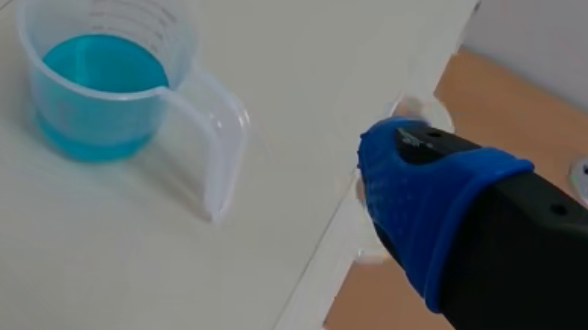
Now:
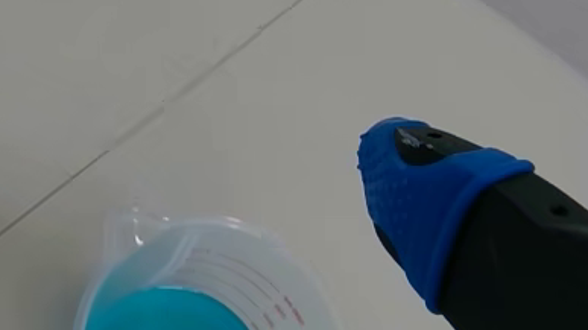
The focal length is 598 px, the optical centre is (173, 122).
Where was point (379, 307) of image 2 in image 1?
[255, 54]
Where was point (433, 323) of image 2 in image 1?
[297, 60]
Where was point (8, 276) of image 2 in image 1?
out of view
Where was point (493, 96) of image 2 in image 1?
out of view
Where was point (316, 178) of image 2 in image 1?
out of view
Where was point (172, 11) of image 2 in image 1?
out of view
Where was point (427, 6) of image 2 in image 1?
out of view
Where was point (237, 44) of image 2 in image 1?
out of view
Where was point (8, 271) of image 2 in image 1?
out of view
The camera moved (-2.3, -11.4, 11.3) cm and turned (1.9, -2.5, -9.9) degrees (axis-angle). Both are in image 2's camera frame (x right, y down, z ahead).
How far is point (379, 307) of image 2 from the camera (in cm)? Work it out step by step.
Match in image 1: (255, 54)
Lens distortion: small
Without the rotation = (255, 54) rotated by (-1.9, 2.5, 9.9) degrees = (290, 91)
Parallax in y = 91 − 307 = -216 px
Pixels from centre = 91 − 122 = -31 px
Depth = (focal length × move down − pixels from centre × move ahead) ÷ parallax = (598 × (-11.4) − (-31) × 11.3) ÷ (-216) = (-6817.2 − (-350.3)) ÷ (-216) = -6466.9 ÷ (-216) = 29.9 cm
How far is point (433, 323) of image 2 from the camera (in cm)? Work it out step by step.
Match in image 1: (297, 60)
Lens distortion: small
Without the rotation = (297, 60) rotated by (-1.9, 2.5, 9.9) degrees = (331, 104)
Parallax in y = 104 − 323 = -219 px
Pixels from centre = 104 − 122 = -18 px
Depth = (focal length × move down − pixels from centre × move ahead) ÷ parallax = (598 × (-11.4) − (-18) × 11.3) ÷ (-219) = (-6817.2 − (-203.4)) ÷ (-219) = -6613.8 ÷ (-219) = 30.2 cm
